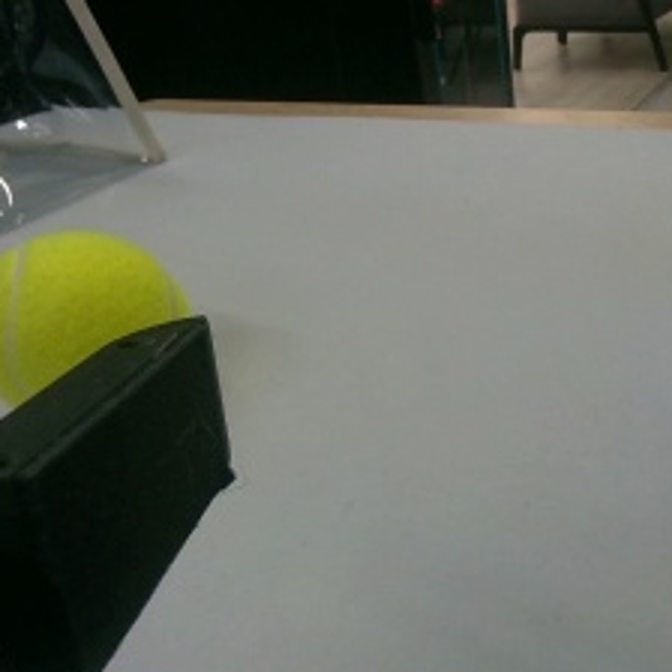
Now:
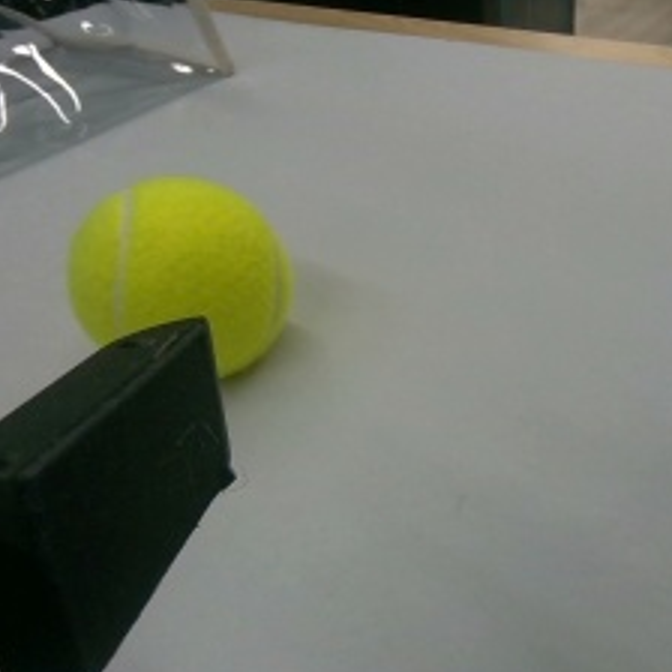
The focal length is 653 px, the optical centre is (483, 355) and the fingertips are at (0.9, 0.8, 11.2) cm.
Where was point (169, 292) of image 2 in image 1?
[59, 332]
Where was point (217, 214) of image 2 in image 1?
[109, 260]
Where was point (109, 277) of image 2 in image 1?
[0, 322]
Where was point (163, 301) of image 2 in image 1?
[54, 341]
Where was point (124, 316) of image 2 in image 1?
[17, 358]
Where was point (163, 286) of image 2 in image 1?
[53, 326]
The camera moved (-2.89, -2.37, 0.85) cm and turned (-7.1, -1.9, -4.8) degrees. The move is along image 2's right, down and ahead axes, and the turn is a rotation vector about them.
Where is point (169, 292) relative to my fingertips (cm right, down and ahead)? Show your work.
Same point in image 1: (59, 332)
Lens distortion: small
Corrected for the turn = (59, 332) rotated by (7.1, 1.9, 4.8) degrees = (90, 217)
Shift in x = 90 - 169 = -79 px
Pixels from centre = 90 - 483 = -393 px
Depth = (focal length * move right - pixels from centre * move ahead) / shift = (653 * (-2.89) - (-393) * 0.85) / (-79) = (-1887.17 - (-334.05)) / (-79) = -1553.12 / (-79) = 19.7 cm
Right of the camera = (x - centre x) * depth / focal length = (169 - 483) * 19.7 / 653 = -9.5 cm
Down from the camera = (y - centre y) * depth / focal length = (292 - 355) * 19.7 / 653 = -1.9 cm
Offset = (right, down, depth) - fingertips = (-9.5, -1.9, 19.7) - (0.9, 0.8, 11.2) = (-10.4, -2.7, 8.5) cm
Would closing now pinch that exact spot? no
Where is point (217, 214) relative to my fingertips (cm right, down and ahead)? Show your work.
Same point in image 1: (109, 260)
Lens distortion: small
Corrected for the turn = (109, 260) rotated by (7.1, 1.9, 4.8) degrees = (140, 147)
Shift in x = 140 - 217 = -77 px
Pixels from centre = 140 - 483 = -343 px
Depth = (focal length * move right - pixels from centre * move ahead) / shift = (653 * (-2.89) - (-343) * 0.85) / (-77) = (-1887.17 - (-291.55)) / (-77) = -1595.62 / (-77) = 20.7 cm
Right of the camera = (x - centre x) * depth / focal length = (217 - 483) * 20.7 / 653 = -8.4 cm
Down from the camera = (y - centre y) * depth / focal length = (214 - 355) * 20.7 / 653 = -4.5 cm
Offset = (right, down, depth) - fingertips = (-8.4, -4.5, 20.7) - (0.9, 0.8, 11.2) = (-9.3, -5.3, 9.5) cm
Would closing now pinch that exact spot? no
